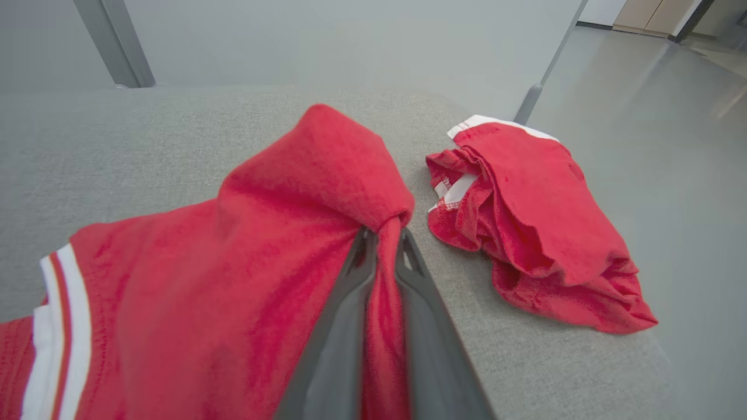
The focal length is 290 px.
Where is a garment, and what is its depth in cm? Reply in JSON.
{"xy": [515, 210], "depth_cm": 18.7}
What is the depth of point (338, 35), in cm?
61.1
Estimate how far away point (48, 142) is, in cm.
23.6
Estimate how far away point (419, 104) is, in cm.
39.4
